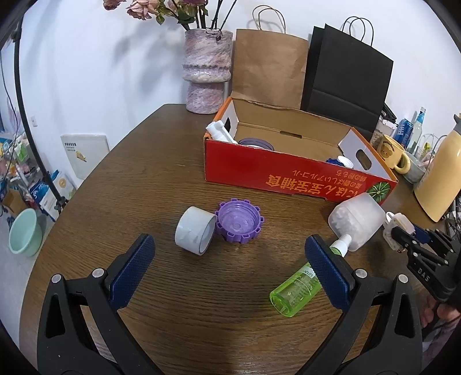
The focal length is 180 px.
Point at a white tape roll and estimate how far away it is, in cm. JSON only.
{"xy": [196, 226], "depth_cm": 15.0}
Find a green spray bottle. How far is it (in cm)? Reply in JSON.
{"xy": [290, 297], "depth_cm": 11.7}
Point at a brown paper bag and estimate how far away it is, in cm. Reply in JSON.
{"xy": [269, 60], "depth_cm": 38.2}
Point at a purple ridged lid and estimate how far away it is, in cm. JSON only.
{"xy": [241, 220], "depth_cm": 19.0}
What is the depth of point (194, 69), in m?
0.364
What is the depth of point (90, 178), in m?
0.235
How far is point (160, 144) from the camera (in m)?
0.325
